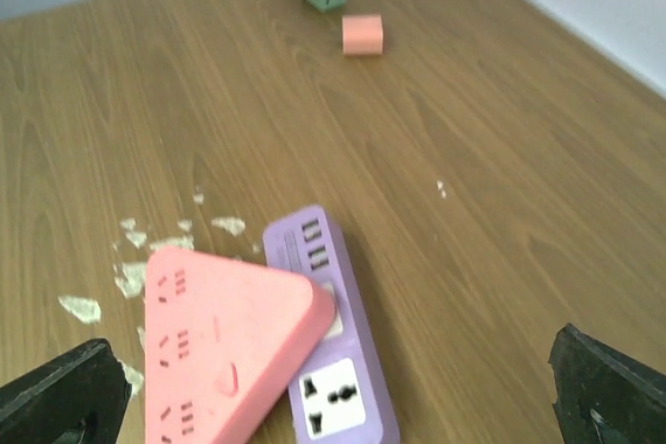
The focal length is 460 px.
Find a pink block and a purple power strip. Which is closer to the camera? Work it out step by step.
Pink block: at (361, 29), depth ≈ 47.3 cm
Purple power strip: at (342, 409), depth ≈ 24.3 cm
Depths: 24.3 < 47.3
Closer: purple power strip
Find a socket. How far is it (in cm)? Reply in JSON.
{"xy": [231, 326], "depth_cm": 25.9}
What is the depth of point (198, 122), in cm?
43.5
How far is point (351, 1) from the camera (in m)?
0.558
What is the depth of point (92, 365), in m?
0.082
